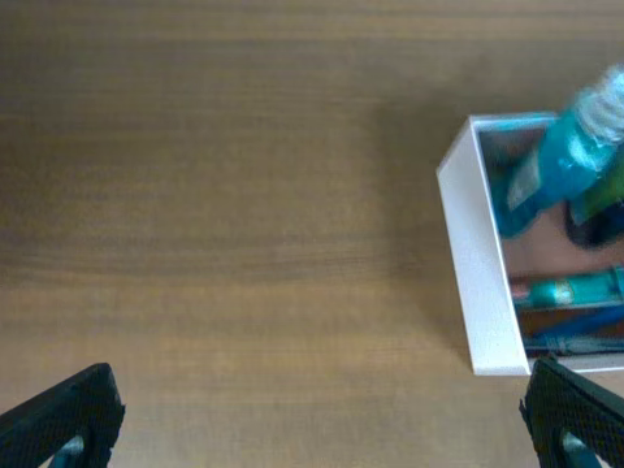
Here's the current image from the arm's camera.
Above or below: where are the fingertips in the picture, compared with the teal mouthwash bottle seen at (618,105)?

below

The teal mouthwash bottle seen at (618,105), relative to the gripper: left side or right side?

right

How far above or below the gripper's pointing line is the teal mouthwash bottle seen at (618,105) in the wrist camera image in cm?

3.3 cm up

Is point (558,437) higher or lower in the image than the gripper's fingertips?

lower

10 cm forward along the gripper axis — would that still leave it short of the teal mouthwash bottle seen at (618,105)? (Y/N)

Y

